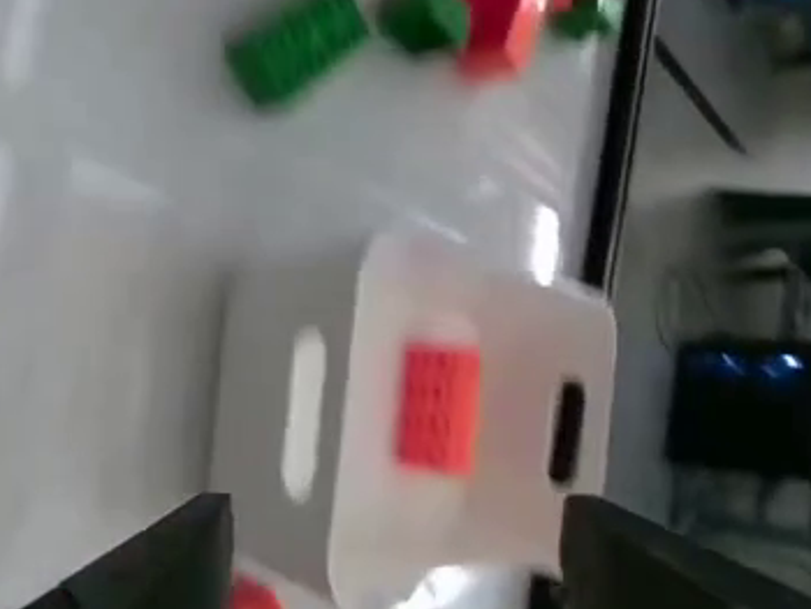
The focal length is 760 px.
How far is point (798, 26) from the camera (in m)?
3.055
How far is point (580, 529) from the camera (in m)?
0.101
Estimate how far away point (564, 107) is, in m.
0.494
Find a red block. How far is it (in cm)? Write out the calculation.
Position in the image: (441, 369)
Edge pixels: (432, 469), (446, 345)
Size in pixels = sqrt((446 - 432)^2 + (469 - 345)^2) = 125 px
Real size: about 6.3 cm
Distance = focal length * real size / size in pixels = 760 * 6.3 / 125 = 38.3 cm
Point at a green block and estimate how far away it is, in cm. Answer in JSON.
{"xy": [297, 42], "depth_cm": 30.7}
